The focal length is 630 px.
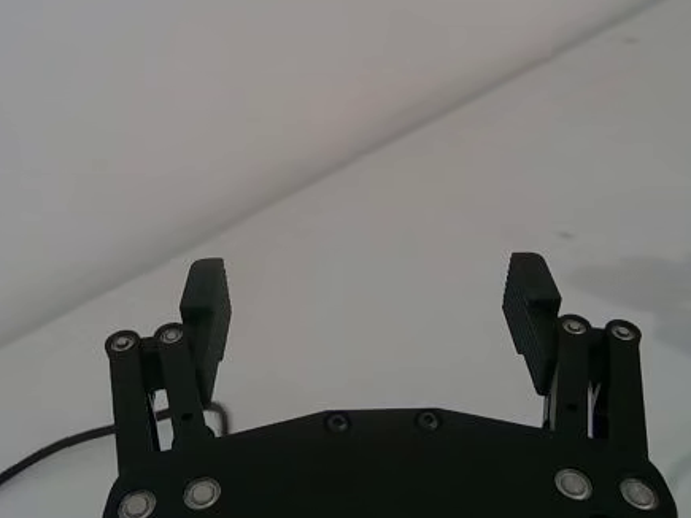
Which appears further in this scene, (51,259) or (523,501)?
(51,259)

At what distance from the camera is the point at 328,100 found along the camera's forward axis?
1.651ft

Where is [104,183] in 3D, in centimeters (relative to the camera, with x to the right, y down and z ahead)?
(-15.9, -5.0, 41.1)

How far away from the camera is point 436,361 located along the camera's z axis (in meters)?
0.380

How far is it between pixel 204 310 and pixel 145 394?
28mm

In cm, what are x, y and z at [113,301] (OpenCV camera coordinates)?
(-16.7, 3.0, 45.2)

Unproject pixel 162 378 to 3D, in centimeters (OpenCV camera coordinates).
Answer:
(-4.4, 2.9, 15.3)

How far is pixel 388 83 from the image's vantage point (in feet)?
1.758

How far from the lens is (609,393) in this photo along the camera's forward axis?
5.67 inches

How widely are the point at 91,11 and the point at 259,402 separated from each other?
25.4cm

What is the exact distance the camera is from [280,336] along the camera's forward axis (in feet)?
1.354

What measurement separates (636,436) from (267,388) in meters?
0.270

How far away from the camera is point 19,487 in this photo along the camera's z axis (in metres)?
0.347

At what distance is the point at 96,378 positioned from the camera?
405mm

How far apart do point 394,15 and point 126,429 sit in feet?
1.490

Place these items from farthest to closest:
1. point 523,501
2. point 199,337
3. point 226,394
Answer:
point 226,394
point 199,337
point 523,501

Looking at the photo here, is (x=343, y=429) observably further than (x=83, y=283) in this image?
No

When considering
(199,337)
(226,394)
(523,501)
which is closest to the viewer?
(523,501)

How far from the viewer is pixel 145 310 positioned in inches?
17.58

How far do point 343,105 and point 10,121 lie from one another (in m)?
0.252

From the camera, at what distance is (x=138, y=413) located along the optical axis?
14.2cm

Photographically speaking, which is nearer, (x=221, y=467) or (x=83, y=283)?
(x=221, y=467)

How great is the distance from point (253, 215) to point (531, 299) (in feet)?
1.179
